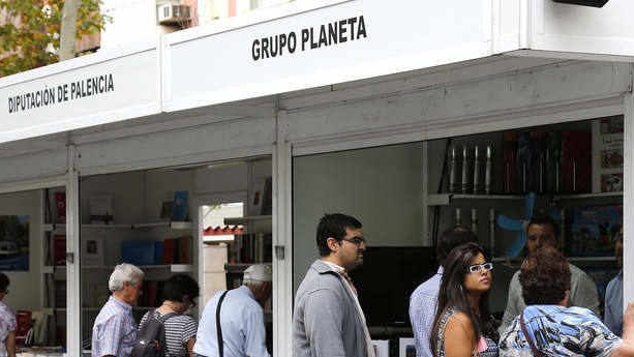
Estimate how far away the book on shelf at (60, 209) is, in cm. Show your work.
Edge pixels: (59, 189), (60, 224)
Actual size ~ 33.6 cm
Size in the image = sqrt((60 - 59)**2 + (224 - 189)**2) = 35 px
Focal length ~ 1260 px
Depth = focal length * actual size / size in the image = 1260 * 33.6 / 35 = 1209.6 cm
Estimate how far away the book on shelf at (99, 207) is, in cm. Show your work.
Edge pixels: (101, 194), (101, 223)
Actual size ~ 25.0 cm
Size in the image = 223 - 194 = 29 px
Depth = focal length * actual size / size in the image = 1260 * 25.0 / 29 = 1086.2 cm
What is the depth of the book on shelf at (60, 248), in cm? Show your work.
Edge pixels: (59, 234), (59, 265)
Actual size ~ 30.3 cm
Size in the image = 265 - 234 = 31 px
Depth = focal length * actual size / size in the image = 1260 * 30.3 / 31 = 1231.5 cm
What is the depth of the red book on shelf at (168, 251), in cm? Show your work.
Edge pixels: (169, 238), (167, 264)
Actual size ~ 24.4 cm
Size in the image = sqrt((169 - 167)**2 + (264 - 238)**2) = 26 px
Depth = focal length * actual size / size in the image = 1260 * 24.4 / 26 = 1182.5 cm
